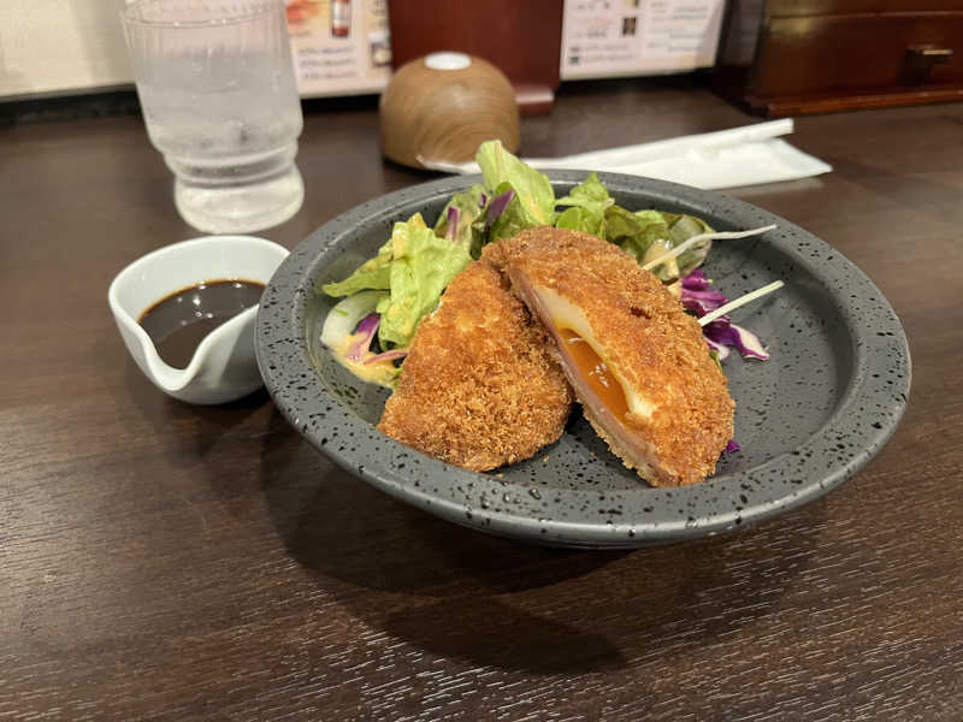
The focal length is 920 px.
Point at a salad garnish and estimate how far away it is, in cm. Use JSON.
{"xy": [506, 217], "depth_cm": 34.6}
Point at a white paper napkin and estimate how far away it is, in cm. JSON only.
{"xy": [693, 158], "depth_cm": 49.7}
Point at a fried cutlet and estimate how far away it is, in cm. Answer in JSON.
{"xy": [624, 351], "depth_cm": 28.1}
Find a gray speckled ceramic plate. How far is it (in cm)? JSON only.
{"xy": [579, 474], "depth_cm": 29.0}
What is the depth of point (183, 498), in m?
0.303
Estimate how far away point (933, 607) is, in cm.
27.2
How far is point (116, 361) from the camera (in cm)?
35.7
